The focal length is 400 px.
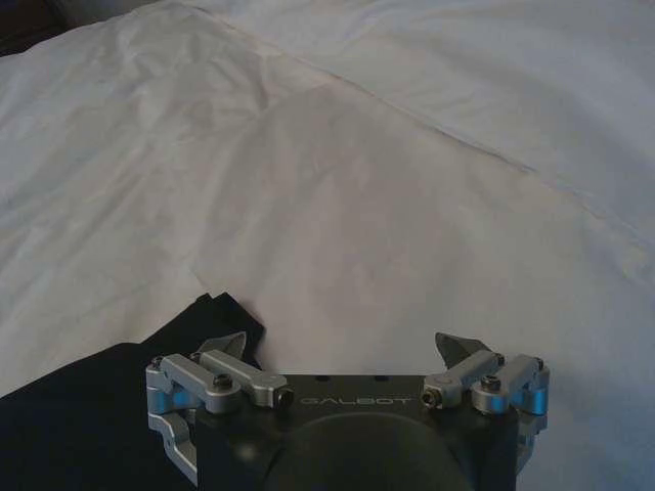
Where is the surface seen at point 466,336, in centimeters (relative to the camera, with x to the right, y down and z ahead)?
(9.1, 5.6, 25.3)

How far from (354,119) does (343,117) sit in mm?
15

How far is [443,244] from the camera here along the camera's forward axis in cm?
30.5

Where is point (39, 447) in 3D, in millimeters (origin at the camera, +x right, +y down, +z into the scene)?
(-179, 126, 251)

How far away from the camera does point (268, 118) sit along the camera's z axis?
0.483 metres

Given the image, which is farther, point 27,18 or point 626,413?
point 27,18

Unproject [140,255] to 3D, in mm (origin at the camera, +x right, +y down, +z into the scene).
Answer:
(-176, 7, 386)

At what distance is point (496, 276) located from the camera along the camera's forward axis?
0.274 m

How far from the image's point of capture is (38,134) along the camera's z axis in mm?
651

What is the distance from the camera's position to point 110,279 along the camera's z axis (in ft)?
1.219

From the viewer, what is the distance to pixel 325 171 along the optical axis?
399 mm

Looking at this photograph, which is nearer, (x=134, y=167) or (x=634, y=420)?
(x=634, y=420)

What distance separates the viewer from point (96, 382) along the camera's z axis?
27.6cm

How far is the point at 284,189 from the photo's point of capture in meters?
0.395

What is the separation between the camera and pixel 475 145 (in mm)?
342

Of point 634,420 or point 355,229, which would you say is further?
point 355,229

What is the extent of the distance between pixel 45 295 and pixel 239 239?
0.194 metres

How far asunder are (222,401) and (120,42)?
1.094m

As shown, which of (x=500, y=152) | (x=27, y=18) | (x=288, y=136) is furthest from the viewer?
(x=27, y=18)

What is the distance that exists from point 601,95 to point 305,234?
9.77 inches

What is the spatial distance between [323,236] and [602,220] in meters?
0.203

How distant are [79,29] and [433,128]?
136.7cm

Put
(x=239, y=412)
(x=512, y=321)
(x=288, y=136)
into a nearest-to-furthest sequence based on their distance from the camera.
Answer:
(x=239, y=412)
(x=512, y=321)
(x=288, y=136)
